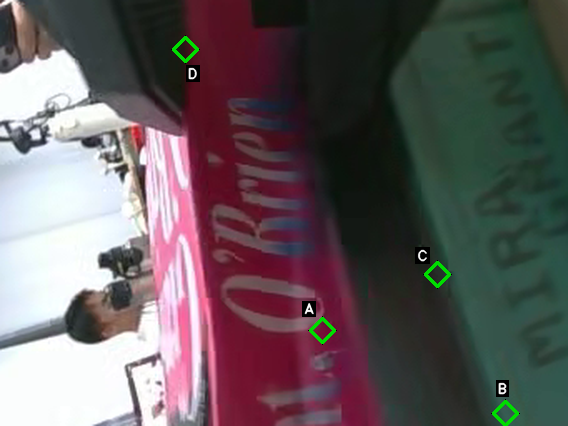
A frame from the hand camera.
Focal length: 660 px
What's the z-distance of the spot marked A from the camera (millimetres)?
88 millimetres
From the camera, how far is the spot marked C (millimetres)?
96 millimetres
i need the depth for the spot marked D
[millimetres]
94 millimetres
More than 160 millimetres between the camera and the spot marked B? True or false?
false
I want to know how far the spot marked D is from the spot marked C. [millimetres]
49 millimetres
